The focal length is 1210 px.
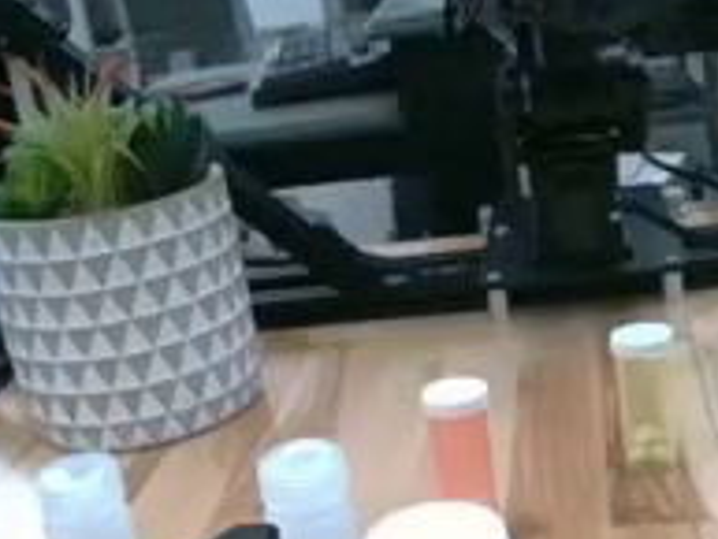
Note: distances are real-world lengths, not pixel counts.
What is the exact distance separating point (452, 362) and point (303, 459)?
24.7 centimetres

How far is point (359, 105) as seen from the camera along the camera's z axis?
1.18 m

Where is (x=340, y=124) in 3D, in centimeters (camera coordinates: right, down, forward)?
(-1.5, -13.5, 116.7)

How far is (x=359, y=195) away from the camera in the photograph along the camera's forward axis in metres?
1.17

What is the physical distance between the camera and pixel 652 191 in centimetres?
82.0

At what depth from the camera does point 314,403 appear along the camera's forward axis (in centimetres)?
65.5

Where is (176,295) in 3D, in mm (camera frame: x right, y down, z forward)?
(-91, 14, 621)

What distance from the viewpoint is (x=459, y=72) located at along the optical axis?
112.0 centimetres

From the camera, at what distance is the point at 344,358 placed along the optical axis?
71.4 centimetres

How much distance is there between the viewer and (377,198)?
116.6cm

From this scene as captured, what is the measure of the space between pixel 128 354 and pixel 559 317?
256mm

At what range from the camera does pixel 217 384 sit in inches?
25.39

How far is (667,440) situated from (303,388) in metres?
0.23

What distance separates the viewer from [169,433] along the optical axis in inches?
24.87

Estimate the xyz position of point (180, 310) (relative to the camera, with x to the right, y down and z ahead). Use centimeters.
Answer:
(-9.0, 2.2, 62.4)
